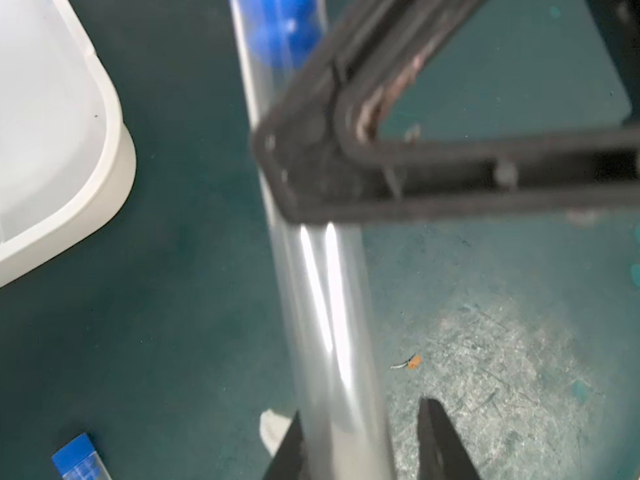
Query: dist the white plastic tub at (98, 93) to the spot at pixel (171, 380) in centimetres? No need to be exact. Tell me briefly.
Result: 14 centimetres
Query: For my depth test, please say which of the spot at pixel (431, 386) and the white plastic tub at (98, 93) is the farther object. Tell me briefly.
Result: The spot at pixel (431, 386), it's more distant.
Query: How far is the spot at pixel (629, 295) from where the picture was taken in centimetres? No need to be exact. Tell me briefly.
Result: 28 centimetres from the camera.
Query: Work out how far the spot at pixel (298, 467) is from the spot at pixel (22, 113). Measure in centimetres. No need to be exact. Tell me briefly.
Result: Around 27 centimetres.
